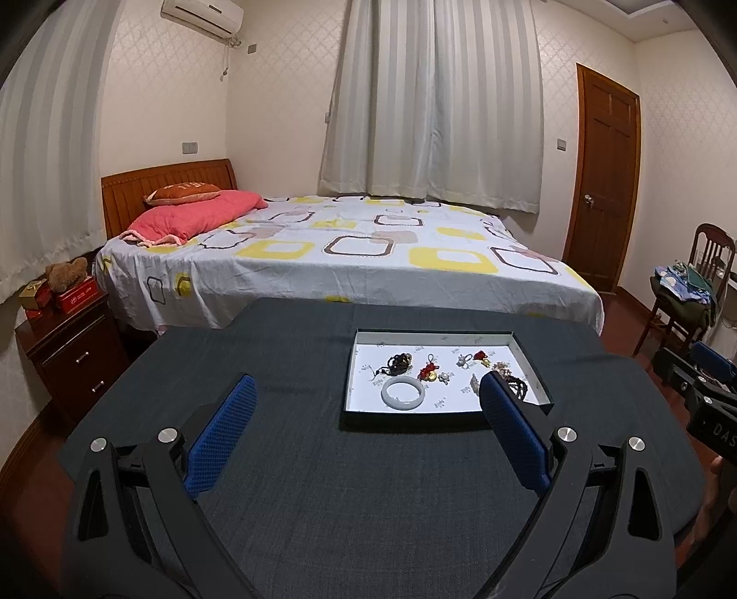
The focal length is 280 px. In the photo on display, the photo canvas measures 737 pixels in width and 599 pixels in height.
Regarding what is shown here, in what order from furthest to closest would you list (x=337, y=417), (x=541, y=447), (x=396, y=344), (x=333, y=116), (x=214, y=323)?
(x=333, y=116)
(x=214, y=323)
(x=396, y=344)
(x=337, y=417)
(x=541, y=447)

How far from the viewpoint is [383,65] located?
1.496 metres

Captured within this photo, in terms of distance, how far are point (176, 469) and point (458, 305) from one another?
0.745 metres

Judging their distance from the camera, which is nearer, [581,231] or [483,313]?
[483,313]

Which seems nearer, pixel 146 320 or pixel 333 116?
pixel 146 320

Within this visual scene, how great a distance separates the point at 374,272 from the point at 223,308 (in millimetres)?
497

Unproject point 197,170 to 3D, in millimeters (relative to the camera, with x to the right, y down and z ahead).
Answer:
(-1236, -922, 1631)

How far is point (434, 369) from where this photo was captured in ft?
1.601

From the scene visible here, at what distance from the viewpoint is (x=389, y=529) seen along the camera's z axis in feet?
0.782

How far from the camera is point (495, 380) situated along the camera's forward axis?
9.7cm

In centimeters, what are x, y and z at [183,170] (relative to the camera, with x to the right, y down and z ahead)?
(-126.1, -86.6, 148.3)

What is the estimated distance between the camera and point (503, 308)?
0.722 meters

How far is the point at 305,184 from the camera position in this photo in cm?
206.4

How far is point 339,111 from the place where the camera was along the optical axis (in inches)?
67.38

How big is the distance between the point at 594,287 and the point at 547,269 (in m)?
2.018

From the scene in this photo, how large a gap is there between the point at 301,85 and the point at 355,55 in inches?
19.03

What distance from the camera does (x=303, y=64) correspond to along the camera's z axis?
63.76 inches

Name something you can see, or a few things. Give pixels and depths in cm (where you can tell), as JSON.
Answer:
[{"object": "white bangle", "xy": [402, 393]}, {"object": "dark charm", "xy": [400, 362], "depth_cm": 48.7}, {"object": "shallow black-rimmed tray", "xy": [355, 373]}, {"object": "nightstand", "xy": [69, 341]}, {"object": "bed", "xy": [350, 249], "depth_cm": 90.9}]
